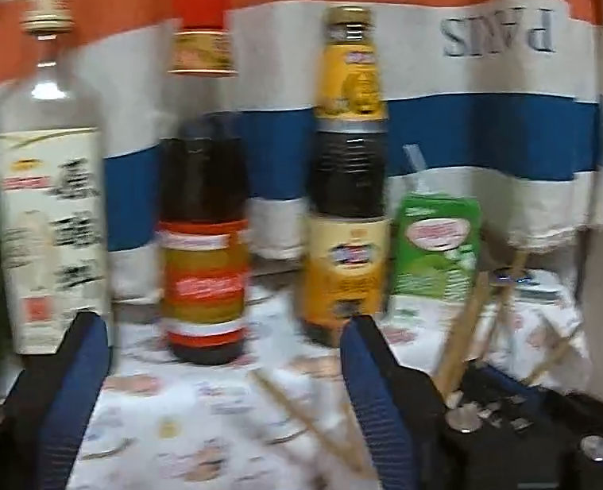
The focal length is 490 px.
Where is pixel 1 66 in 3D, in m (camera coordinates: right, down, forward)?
(-0.215, -0.129, 0.289)

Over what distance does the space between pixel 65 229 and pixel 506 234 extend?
0.33m

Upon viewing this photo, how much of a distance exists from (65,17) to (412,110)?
0.915 ft

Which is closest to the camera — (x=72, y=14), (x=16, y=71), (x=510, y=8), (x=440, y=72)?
(x=72, y=14)

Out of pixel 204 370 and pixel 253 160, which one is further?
pixel 253 160

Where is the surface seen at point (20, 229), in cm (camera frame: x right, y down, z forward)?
(-16.1, -0.6, 24.8)

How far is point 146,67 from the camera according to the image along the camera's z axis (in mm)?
284

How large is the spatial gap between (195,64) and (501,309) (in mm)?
337

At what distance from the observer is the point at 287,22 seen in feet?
1.02

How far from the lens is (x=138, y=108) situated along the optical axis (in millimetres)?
290

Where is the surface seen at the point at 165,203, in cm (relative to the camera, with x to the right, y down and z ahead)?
(-8.6, -2.6, 30.3)

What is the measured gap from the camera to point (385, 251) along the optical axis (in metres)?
0.36

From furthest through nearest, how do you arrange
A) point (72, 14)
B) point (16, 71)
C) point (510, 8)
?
1. point (510, 8)
2. point (16, 71)
3. point (72, 14)

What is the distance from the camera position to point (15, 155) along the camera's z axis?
0.24 meters

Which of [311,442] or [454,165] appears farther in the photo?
[454,165]

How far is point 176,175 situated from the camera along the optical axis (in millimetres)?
297

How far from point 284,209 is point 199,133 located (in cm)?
9.2

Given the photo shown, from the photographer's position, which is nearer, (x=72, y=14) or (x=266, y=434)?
(x=72, y=14)

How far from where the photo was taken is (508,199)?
0.37 m

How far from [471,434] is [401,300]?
327 millimetres

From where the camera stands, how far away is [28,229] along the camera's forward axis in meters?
0.25

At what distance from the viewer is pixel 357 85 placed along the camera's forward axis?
0.32m

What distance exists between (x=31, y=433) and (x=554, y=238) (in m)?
0.38
